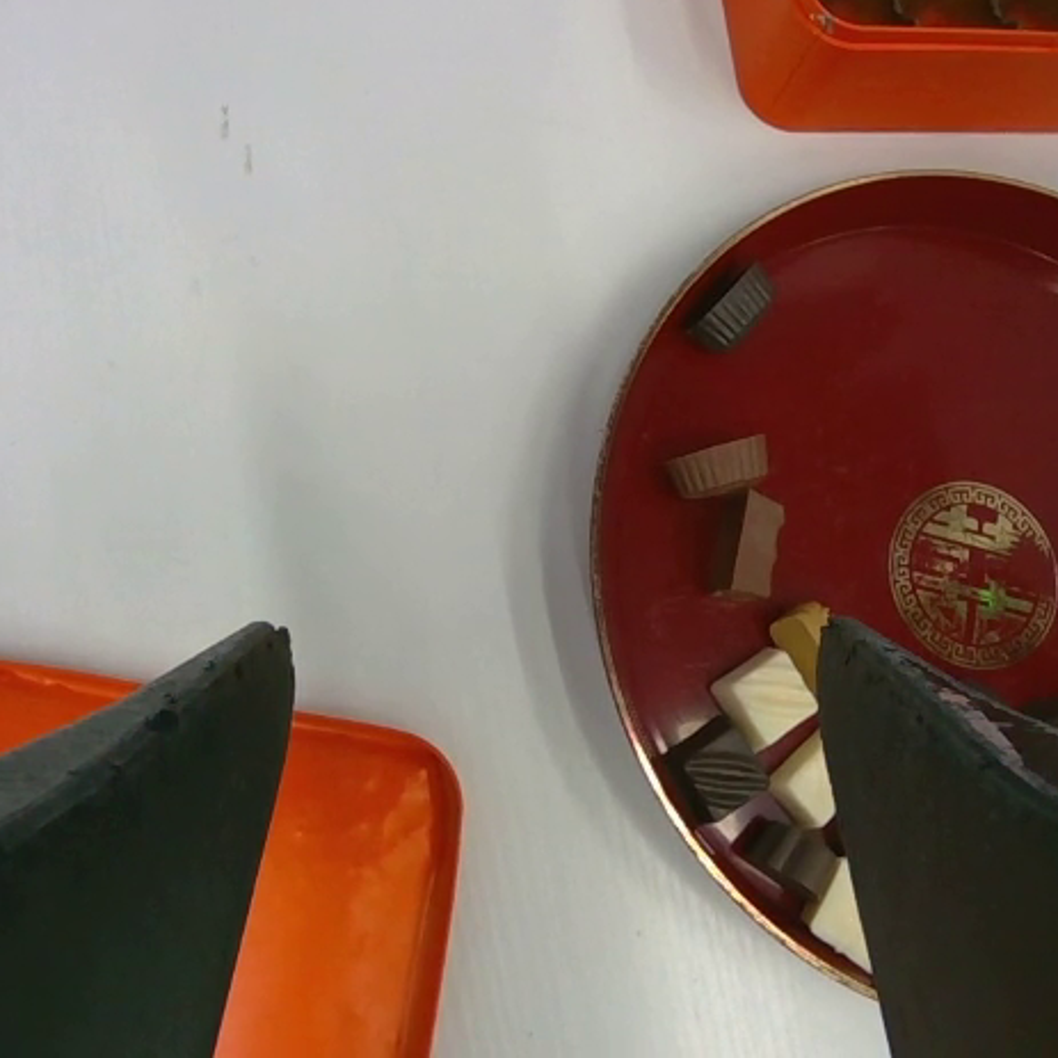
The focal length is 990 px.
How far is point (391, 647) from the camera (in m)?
0.319
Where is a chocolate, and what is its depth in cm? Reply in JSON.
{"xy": [714, 762], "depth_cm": 31.9}
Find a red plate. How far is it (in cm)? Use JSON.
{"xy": [995, 371], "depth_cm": 38.5}
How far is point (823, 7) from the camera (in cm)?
34.3
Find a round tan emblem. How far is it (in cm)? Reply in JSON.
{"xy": [974, 572], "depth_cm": 36.3}
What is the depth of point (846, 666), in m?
0.131
